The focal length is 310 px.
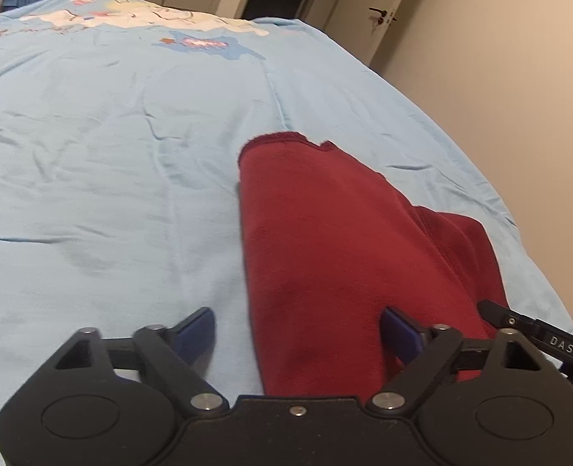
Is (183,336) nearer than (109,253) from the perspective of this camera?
Yes

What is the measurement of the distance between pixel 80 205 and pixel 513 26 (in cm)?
212.5

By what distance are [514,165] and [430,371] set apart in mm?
1724

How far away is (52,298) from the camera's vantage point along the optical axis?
137 mm

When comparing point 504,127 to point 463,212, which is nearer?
point 463,212

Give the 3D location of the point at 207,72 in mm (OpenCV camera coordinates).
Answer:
(-134, -268, 461)

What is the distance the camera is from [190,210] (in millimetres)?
224

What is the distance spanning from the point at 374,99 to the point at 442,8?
194.3 cm

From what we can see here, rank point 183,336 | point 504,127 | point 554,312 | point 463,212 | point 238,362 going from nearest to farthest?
point 183,336, point 238,362, point 554,312, point 463,212, point 504,127

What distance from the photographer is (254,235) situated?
0.189 meters

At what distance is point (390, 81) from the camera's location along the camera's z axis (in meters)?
2.214

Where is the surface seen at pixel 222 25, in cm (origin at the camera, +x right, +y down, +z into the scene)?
(-24.5, -77.1, 95.0)

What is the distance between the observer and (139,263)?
177 mm

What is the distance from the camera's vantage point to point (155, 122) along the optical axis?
300mm

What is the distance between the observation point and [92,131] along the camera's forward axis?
0.259 m

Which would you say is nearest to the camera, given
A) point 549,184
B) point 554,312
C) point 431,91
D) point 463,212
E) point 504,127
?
point 554,312

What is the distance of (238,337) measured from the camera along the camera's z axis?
0.168m

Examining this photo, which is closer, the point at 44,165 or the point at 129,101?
the point at 44,165

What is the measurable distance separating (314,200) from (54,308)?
169 mm

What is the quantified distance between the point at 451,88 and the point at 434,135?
58.96 inches

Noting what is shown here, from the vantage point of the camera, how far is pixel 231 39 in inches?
29.58

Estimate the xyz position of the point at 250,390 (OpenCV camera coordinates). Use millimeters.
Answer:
(-20, 82, 146)

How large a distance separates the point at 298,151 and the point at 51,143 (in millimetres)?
235
